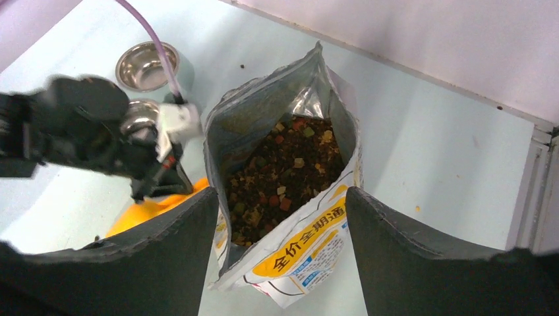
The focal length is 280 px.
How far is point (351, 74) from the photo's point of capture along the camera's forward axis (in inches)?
24.85

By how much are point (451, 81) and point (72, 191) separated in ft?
2.673

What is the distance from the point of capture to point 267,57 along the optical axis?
0.653m

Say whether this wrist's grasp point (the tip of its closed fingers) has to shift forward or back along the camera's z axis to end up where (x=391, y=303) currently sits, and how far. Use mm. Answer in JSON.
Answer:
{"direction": "back", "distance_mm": 62}

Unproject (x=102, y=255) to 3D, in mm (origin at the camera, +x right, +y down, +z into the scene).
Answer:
(-41, 22, 64)

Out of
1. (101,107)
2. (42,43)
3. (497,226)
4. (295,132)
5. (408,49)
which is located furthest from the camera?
(42,43)

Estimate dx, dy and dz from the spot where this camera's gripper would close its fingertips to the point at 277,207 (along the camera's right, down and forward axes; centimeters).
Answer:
(-0.5, 5.0, 24.7)

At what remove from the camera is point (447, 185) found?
0.530 meters

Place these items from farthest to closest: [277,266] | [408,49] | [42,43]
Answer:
[42,43], [408,49], [277,266]

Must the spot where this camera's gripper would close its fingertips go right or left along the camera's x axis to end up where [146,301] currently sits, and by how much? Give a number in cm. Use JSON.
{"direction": "left", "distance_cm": 3.5}

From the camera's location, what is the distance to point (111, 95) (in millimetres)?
298

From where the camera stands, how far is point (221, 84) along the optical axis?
2.055ft

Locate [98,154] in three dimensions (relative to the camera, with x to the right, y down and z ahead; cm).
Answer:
(-21.1, -0.5, 32.4)

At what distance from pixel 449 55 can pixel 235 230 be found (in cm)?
54.3

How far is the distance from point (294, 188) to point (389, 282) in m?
0.311

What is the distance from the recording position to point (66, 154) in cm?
30.6

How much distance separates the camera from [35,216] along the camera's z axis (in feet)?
1.707

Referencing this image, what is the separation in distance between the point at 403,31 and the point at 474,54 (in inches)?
5.57

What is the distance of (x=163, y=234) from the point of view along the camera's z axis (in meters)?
0.086

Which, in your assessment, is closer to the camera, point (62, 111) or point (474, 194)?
point (62, 111)

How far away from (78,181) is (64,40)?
0.386 metres

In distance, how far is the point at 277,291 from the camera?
310 millimetres

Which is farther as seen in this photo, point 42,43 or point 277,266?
point 42,43

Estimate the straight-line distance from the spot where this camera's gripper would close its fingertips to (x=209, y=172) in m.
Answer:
0.116

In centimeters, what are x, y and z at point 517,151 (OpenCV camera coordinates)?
(46.5, -1.4, 55.3)

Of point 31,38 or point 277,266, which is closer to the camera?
point 277,266

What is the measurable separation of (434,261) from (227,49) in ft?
2.242
